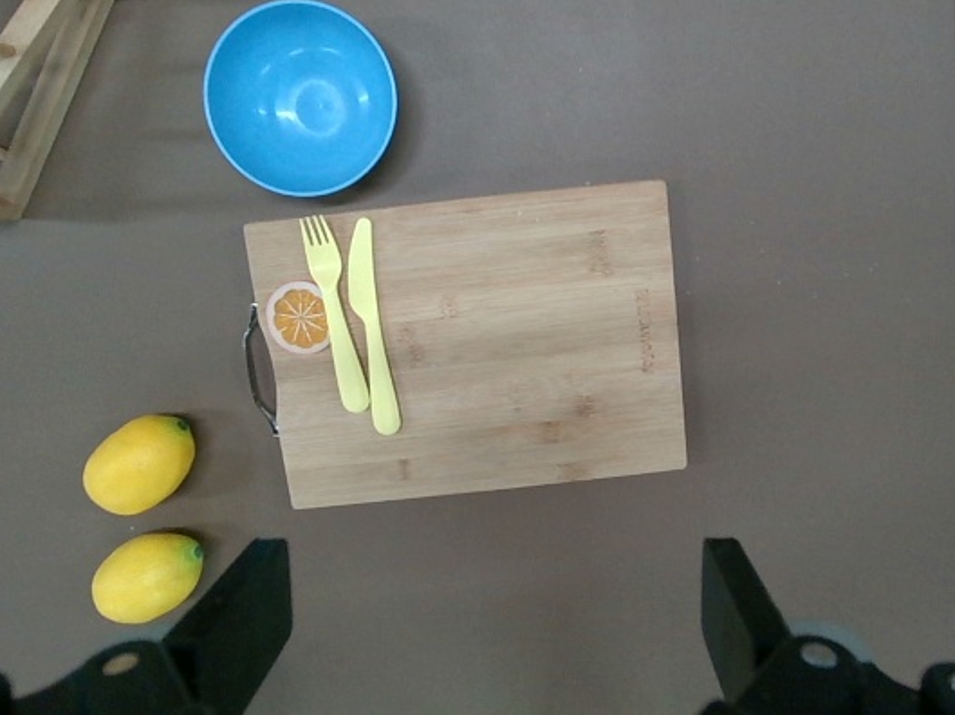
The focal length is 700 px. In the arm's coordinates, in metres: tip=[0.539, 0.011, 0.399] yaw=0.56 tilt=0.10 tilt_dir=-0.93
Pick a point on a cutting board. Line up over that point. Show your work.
Cutting board: pixel (529, 304)
Spot straight below the gripper: (525, 276)
Offset right in the picture: about 0.003 m
Offset up in the picture: about -0.022 m
Picture right, in the arm's axes = (cos(yaw), sin(yaw)) = (cos(0.56), sin(0.56)) = (0.847, 0.531)
Picture up, in the arm's axes = (-sin(yaw), cos(yaw)) = (-0.531, 0.847)
Move = offset right * picture right + offset up * picture up = 0.003 * (0.847, 0.531) + (-0.022) * (-0.531, 0.847) = (0.014, -0.017) m
Goal = tip + move = (0.539, 0.011) + (0.014, -0.017) = (0.553, -0.006) m
Distance to move = sqrt(0.014^2 + (-0.017)^2) = 0.022 m
Lined up before moving (within 0.02 m)? 0.022 >= 0.02, so no
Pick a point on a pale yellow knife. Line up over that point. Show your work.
Pale yellow knife: pixel (361, 262)
Spot straight below the gripper: (525, 276)
Offset right in the picture: about -0.126 m
Offset up in the picture: about 0.013 m
Picture right, in the arm's axes = (cos(yaw), sin(yaw)) = (cos(0.56), sin(0.56)) = (0.847, 0.531)
Picture up, in the arm's axes = (-sin(yaw), cos(yaw)) = (-0.531, 0.847)
Move = offset right * picture right + offset up * picture up = -0.126 * (0.847, 0.531) + 0.013 * (-0.531, 0.847) = (-0.114, -0.056) m
Goal = tip + move = (0.539, 0.011) + (-0.114, -0.056) = (0.425, -0.045) m
Distance to move = sqrt((-0.114)^2 + (-0.056)^2) = 0.127 m
Lined up before moving (within 0.02 m)? 0.127 >= 0.02, so no
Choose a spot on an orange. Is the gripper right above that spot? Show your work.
Orange: pixel (296, 316)
Spot straight below the gripper: (525, 276)
Offset right in the picture: about -0.179 m
Offset up in the picture: about -0.028 m
Picture right, in the arm's axes = (cos(yaw), sin(yaw)) = (cos(0.56), sin(0.56)) = (0.847, 0.531)
Picture up, in the arm's axes = (-sin(yaw), cos(yaw)) = (-0.531, 0.847)
Move = offset right * picture right + offset up * picture up = -0.179 * (0.847, 0.531) + (-0.028) * (-0.531, 0.847) = (-0.137, -0.119) m
Goal = tip + move = (0.539, 0.011) + (-0.137, -0.119) = (0.402, -0.108) m
Distance to move = sqrt((-0.137)^2 + (-0.119)^2) = 0.181 m
Lined up (within 0.02 m)? 0.181 >= 0.02, so no
